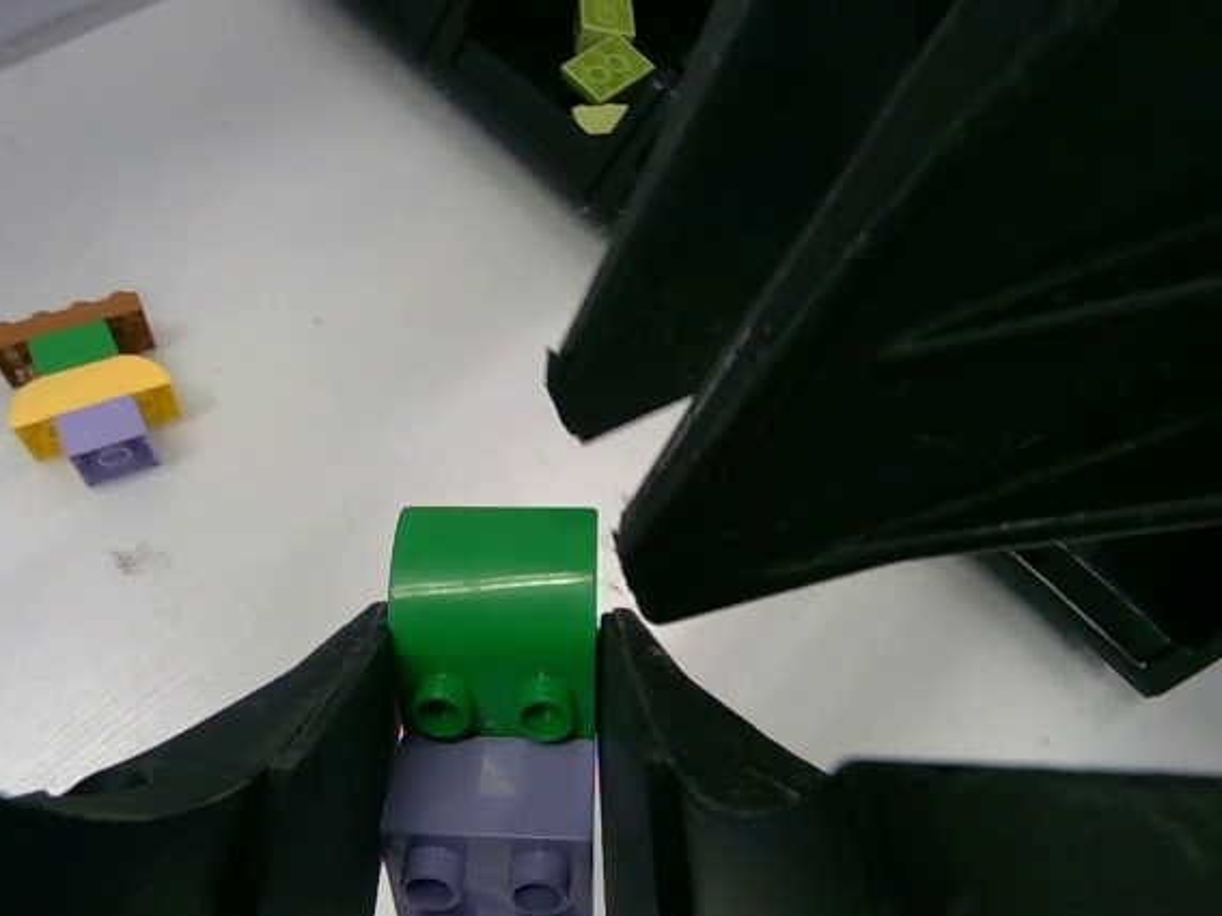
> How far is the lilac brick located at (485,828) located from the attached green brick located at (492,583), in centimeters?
3.5 cm
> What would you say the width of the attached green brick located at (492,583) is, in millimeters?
31 mm
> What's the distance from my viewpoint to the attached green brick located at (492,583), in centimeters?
12.4 cm
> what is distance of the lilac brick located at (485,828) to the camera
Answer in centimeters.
11.8 cm
